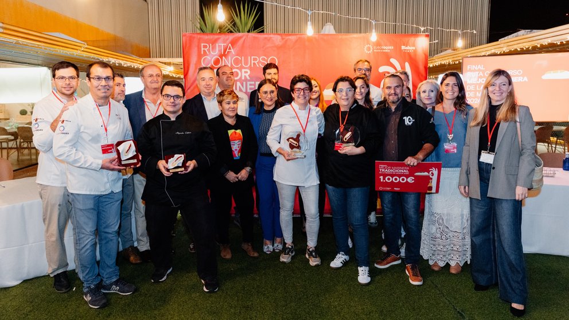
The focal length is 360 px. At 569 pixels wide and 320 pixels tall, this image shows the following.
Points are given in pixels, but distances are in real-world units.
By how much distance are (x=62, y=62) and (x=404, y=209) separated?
9.95 feet

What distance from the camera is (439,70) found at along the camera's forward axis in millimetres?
11281

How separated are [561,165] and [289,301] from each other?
3914mm

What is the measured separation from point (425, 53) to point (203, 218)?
363cm

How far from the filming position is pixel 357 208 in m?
3.04

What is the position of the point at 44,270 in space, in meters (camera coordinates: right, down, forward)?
(-2.16, 0.99, 3.28)

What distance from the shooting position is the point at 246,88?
15.4 ft

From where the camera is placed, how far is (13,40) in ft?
14.4

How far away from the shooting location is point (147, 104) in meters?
3.49

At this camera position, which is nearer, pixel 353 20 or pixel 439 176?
pixel 439 176

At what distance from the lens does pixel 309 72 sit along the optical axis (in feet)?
15.7

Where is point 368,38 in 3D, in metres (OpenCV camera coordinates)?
(1.10, -1.58, 4.75)

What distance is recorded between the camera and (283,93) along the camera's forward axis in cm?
420

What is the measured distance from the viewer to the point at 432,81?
3340 mm

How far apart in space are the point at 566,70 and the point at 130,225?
246 inches

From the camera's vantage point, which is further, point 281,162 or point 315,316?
point 281,162

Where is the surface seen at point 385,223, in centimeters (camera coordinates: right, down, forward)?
(91, 57, 326)

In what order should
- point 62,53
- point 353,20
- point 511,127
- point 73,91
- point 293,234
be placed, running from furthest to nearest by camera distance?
point 353,20, point 62,53, point 293,234, point 73,91, point 511,127

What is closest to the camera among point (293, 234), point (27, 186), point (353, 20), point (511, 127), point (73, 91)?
point (511, 127)

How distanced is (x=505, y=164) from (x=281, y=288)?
1.94m

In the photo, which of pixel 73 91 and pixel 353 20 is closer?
pixel 73 91

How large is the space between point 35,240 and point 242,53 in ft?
9.97

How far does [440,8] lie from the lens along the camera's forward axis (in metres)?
13.8
